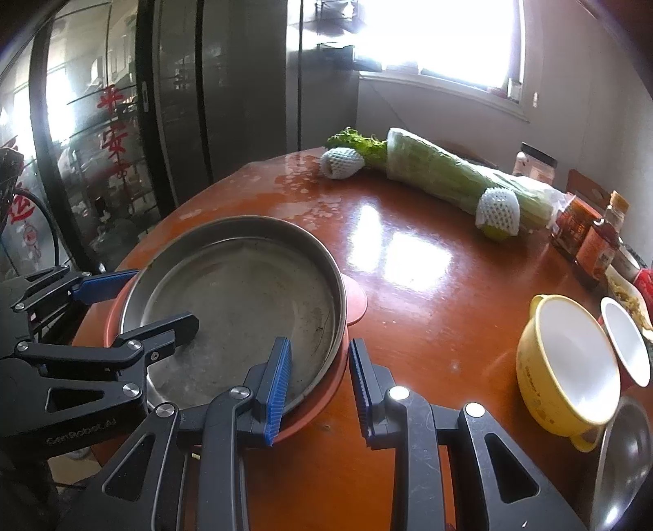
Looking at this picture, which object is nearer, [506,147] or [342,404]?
[342,404]

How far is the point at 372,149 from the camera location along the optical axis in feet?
1.203

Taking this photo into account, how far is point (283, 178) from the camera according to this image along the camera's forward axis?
377 millimetres

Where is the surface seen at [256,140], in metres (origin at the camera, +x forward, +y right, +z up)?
(0.830, -0.247, 0.530)

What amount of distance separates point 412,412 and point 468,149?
52.83 inches

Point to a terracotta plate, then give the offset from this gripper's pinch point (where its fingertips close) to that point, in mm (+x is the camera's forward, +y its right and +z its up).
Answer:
(355, 298), offset (22, 19, 25)

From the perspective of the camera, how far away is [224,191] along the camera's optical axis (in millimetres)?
343

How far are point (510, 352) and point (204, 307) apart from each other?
23.1 cm

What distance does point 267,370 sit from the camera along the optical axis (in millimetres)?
94

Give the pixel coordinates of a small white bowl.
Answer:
(627,339)

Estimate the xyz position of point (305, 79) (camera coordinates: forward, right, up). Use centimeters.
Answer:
(69.5, -5.9, 71.9)

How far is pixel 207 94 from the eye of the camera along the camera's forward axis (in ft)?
2.572

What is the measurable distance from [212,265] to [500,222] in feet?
1.008

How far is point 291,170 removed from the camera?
0.409 m

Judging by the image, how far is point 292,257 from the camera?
164 mm

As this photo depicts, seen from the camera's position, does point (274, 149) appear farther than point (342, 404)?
Yes

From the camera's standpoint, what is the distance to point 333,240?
25.3 cm

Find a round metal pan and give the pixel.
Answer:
(245, 294)

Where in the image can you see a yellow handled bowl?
(571,360)

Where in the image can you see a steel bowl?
(625, 458)

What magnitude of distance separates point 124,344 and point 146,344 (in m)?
0.012
